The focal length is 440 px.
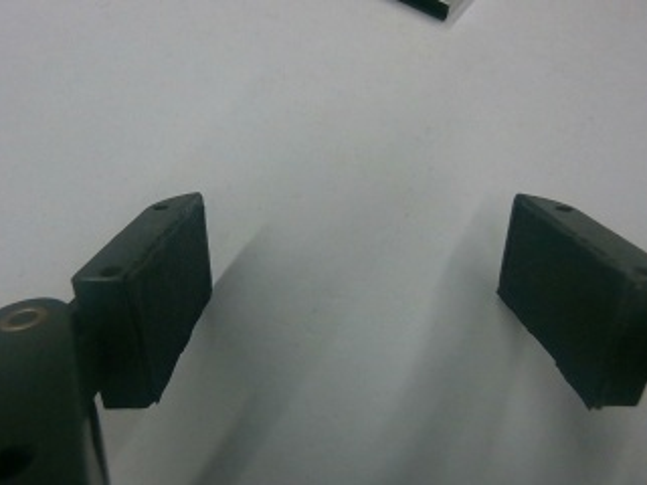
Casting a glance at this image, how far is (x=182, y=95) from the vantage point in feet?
0.427

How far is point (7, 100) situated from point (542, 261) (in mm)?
152

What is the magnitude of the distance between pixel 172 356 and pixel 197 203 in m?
0.030

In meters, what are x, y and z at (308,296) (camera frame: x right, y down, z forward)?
(-0.003, 0.013, 0.103)

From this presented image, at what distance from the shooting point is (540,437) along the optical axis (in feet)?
0.294

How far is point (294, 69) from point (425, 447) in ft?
0.357

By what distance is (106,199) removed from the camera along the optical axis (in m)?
0.116

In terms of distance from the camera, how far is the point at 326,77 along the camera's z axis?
0.132m

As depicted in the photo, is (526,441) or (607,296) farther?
(526,441)

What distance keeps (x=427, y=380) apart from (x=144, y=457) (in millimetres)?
61

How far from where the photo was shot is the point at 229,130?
0.408 feet

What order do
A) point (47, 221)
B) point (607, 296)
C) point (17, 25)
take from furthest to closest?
point (17, 25) > point (47, 221) > point (607, 296)

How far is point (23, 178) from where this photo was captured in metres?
0.119

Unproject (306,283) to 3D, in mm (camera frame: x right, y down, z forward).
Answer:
(-4, 10, 104)

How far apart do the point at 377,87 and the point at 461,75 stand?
0.086ft

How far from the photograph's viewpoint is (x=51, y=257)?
0.109 metres

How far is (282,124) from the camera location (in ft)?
0.409

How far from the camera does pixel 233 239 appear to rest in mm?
110

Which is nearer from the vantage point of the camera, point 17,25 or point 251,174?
point 251,174

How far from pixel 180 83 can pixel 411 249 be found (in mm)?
85

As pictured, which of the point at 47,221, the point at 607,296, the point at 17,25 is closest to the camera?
the point at 607,296

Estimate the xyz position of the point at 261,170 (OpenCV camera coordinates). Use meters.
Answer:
(-0.017, -0.019, 0.118)

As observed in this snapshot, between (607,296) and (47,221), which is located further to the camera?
(47,221)
